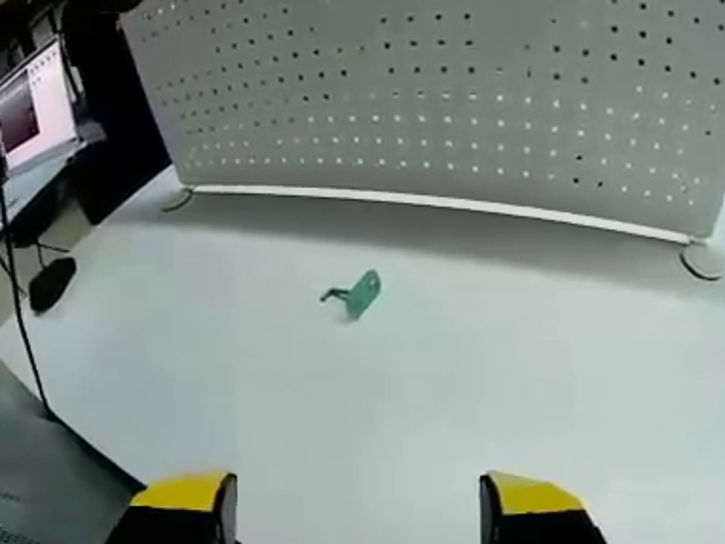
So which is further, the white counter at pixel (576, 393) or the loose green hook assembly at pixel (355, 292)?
The loose green hook assembly.
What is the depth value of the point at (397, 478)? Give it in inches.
8.5 inches.
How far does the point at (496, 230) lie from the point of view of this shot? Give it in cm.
38.7 centimeters.
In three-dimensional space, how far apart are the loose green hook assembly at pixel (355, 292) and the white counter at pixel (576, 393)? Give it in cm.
18.4 centimeters.
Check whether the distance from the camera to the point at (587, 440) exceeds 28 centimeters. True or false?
False.
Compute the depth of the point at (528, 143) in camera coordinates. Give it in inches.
13.6 inches.
